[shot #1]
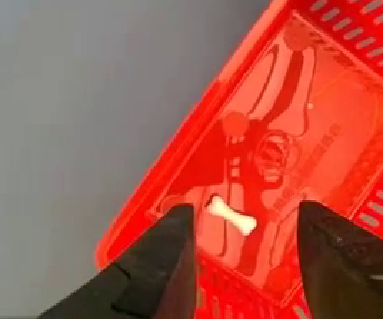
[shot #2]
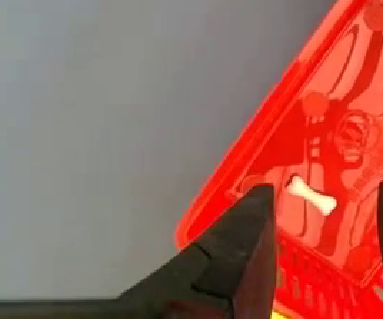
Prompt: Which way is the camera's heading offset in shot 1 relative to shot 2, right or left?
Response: right

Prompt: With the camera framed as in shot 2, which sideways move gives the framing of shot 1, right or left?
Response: right

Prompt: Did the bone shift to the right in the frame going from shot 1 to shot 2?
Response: yes

